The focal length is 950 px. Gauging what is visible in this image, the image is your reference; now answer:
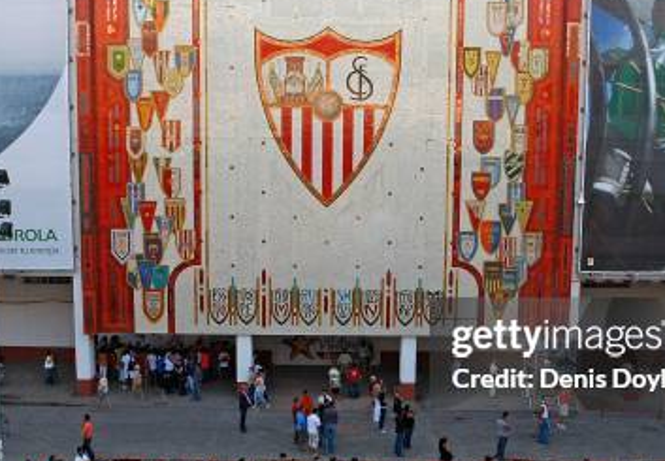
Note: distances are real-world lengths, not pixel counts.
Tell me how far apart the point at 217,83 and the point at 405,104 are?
17.8ft

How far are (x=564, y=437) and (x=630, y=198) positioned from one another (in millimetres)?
7248

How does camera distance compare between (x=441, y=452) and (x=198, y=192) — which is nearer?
(x=441, y=452)

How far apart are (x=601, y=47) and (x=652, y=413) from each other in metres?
10.6

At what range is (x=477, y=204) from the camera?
90.4ft

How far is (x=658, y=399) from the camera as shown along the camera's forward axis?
27.9m

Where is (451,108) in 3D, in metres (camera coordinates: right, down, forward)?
(3.41, -3.52, 27.18)

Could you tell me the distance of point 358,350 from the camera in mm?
29905

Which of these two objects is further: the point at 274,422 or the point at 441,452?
the point at 274,422

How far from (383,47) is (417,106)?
1.92 m

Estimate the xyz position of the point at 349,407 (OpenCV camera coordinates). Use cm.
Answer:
(50, 519, 2784)

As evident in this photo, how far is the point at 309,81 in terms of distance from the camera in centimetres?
2705

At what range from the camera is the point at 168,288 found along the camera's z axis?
2792cm

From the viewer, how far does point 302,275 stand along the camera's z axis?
27775 millimetres

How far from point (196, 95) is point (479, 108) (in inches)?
320

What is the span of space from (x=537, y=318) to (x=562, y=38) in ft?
26.9

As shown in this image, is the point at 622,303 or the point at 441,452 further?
the point at 622,303

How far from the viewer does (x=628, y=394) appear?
28.4m

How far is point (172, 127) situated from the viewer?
27252mm

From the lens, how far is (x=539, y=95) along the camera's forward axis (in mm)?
27192

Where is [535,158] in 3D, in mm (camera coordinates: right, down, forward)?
(5890, -2074, 27445)
